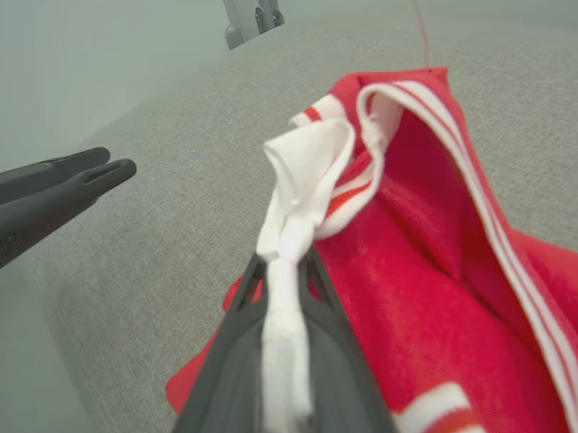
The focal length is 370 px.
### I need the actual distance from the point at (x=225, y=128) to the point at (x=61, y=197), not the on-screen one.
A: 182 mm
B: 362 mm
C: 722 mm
A: 182 mm

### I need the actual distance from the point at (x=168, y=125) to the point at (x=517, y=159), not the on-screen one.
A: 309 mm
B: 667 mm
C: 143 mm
A: 309 mm

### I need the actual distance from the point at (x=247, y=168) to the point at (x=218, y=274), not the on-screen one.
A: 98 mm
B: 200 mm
A: 98 mm

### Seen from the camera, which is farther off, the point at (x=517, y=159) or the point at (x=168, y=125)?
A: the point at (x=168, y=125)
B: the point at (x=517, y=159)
A: the point at (x=168, y=125)

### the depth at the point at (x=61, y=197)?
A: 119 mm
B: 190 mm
B: 190 mm

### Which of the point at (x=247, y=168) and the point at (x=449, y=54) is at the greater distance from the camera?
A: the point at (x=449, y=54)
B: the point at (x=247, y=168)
A: the point at (x=449, y=54)

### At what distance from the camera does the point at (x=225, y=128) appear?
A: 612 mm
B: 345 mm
B: 345 mm

